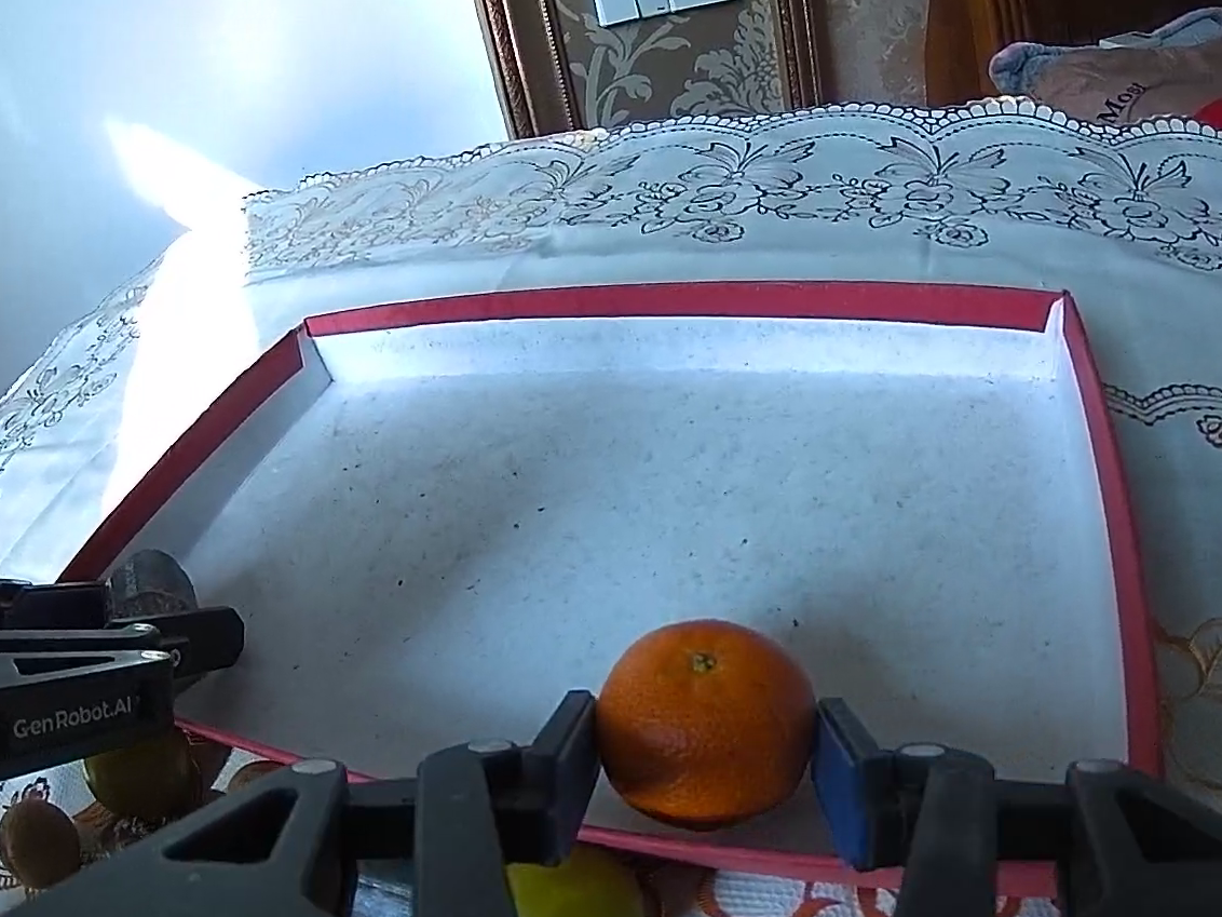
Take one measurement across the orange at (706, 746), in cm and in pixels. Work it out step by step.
Real size ≈ 3.6 cm
Opposite edges: (706, 619), (706, 830)
Apparent size = 830 - 619 = 211 px
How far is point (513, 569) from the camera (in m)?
0.23
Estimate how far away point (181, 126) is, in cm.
66.3
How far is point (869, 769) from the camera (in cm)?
10.0
